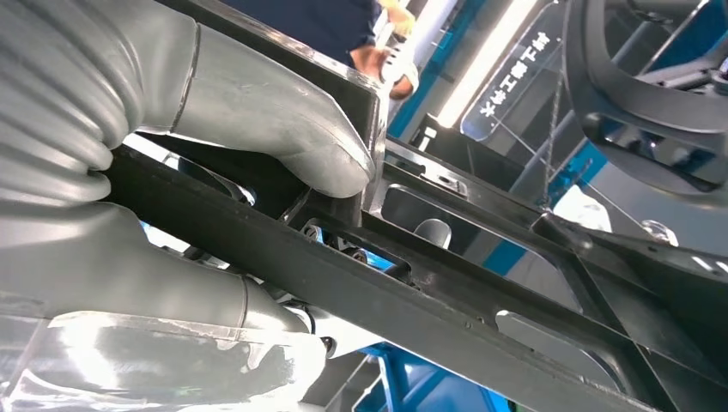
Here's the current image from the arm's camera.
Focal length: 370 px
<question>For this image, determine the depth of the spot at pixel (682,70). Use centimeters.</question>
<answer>30.0 cm.</answer>
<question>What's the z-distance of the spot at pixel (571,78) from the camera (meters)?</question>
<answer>0.299 m.</answer>
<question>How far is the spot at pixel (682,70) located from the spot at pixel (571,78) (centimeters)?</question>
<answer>9.1 cm.</answer>
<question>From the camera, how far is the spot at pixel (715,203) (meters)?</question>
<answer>0.227 m.</answer>
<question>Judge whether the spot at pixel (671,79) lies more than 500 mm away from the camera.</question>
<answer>No.</answer>
